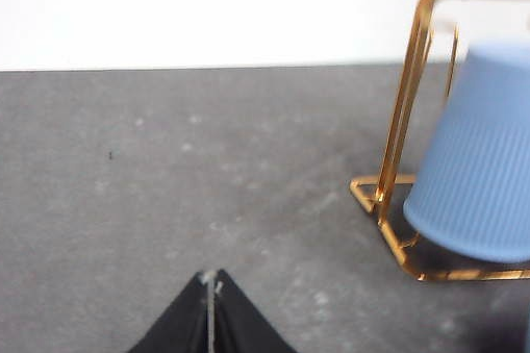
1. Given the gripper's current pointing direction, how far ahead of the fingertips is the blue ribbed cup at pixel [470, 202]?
0.143 m
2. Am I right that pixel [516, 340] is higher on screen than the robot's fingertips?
no
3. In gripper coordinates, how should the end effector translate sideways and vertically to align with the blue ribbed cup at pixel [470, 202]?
right 0.147 m / down 0.040 m
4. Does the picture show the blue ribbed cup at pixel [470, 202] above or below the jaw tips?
above
